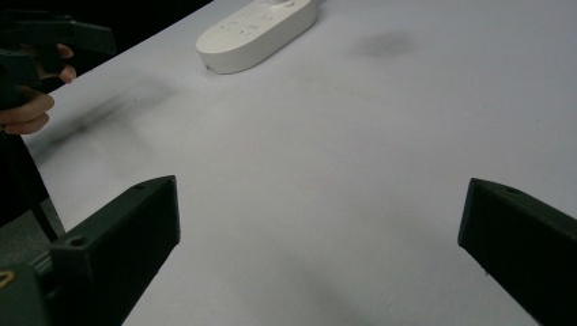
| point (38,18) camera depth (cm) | 29.2 |
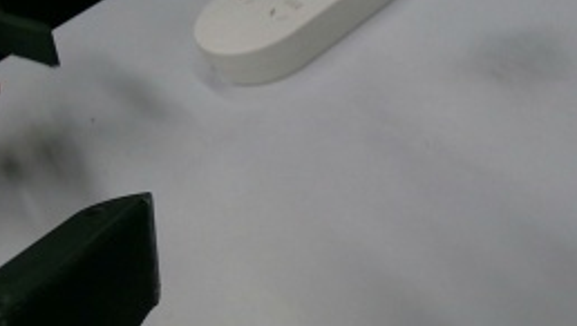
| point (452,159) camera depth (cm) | 25.3 |
